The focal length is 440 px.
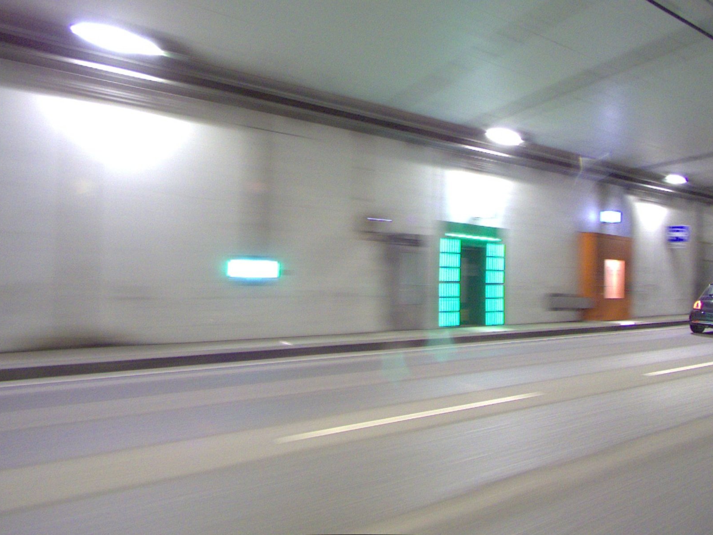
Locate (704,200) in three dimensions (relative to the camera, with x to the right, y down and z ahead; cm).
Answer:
(1437, -266, 1792)

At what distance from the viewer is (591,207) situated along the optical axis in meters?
14.2

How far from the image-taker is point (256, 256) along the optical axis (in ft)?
28.3

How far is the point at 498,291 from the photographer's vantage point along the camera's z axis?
12.0 metres

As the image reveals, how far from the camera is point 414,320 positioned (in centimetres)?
1052

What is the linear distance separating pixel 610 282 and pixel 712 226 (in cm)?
830

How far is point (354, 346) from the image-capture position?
27.1 feet

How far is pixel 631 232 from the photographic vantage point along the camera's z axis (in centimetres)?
1537

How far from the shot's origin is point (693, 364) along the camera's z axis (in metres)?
7.52

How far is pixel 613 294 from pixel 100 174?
14538 mm

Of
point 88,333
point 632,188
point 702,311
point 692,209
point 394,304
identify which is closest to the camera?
point 88,333

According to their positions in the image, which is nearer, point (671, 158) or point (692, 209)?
point (671, 158)

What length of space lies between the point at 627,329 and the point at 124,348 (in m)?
12.6

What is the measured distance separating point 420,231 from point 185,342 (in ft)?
19.1

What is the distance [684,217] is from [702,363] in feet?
41.2

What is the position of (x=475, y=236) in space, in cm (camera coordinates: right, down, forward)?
(314, -79, 1157)

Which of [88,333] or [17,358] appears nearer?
[17,358]

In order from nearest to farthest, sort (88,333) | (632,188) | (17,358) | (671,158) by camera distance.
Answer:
1. (17,358)
2. (88,333)
3. (671,158)
4. (632,188)

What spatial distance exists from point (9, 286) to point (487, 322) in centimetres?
1019

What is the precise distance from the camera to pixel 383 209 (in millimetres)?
10168

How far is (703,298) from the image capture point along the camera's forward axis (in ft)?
36.9

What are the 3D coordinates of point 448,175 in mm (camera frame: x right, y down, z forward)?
(2368, -2259, 11177)

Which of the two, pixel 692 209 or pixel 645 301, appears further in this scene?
pixel 692 209
